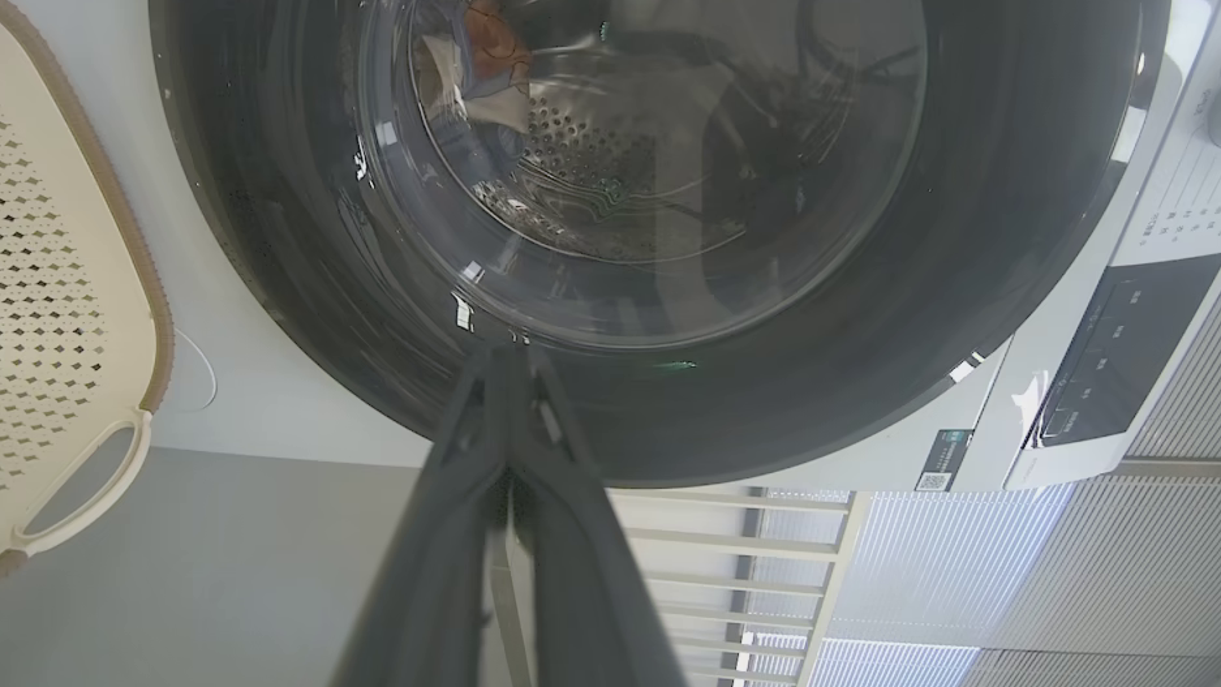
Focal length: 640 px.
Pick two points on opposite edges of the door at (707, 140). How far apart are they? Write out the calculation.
True span ≈ 43.3 cm
Opposite edges: (175, 140), (1112, 140)
Apparent span = 1112 − 175 = 937 px
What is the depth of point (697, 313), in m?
0.381
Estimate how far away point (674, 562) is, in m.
1.745
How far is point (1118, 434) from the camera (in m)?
0.405
